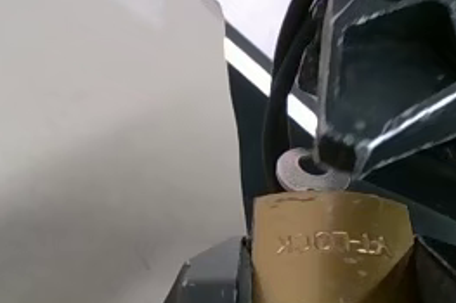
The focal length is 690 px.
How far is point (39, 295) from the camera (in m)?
0.271
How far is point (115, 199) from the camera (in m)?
0.343
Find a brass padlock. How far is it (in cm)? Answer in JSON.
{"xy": [330, 250], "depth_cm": 9.2}
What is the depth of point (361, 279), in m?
0.090
